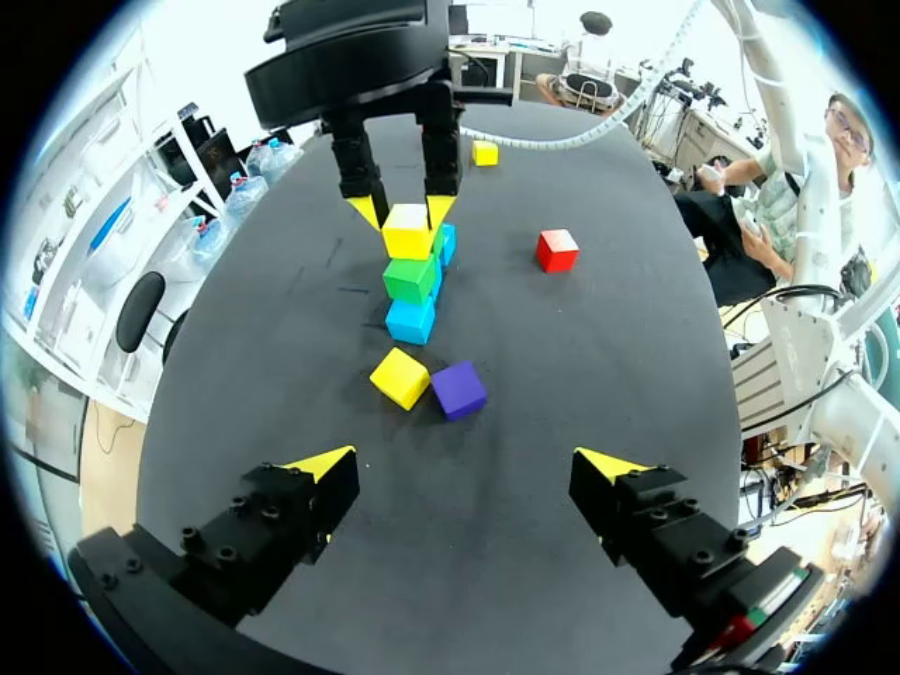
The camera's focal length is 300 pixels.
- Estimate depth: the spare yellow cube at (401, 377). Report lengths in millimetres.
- 203 millimetres
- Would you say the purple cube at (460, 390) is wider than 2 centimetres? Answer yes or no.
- yes
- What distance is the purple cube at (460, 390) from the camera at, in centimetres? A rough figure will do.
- 20 centimetres
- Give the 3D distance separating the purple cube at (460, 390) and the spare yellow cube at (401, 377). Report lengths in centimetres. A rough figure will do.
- 4 centimetres
